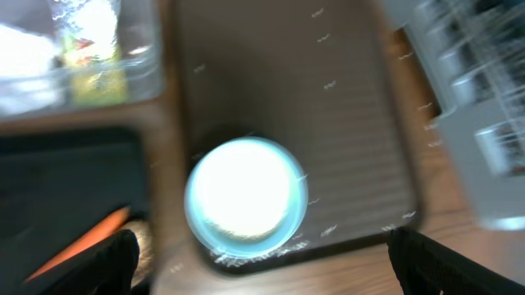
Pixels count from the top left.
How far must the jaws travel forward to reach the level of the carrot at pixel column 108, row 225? 137 mm ahead.
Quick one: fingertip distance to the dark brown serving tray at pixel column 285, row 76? 301 mm away.
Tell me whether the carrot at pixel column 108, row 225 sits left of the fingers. yes
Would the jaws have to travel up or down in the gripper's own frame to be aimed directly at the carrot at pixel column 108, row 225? It's down.
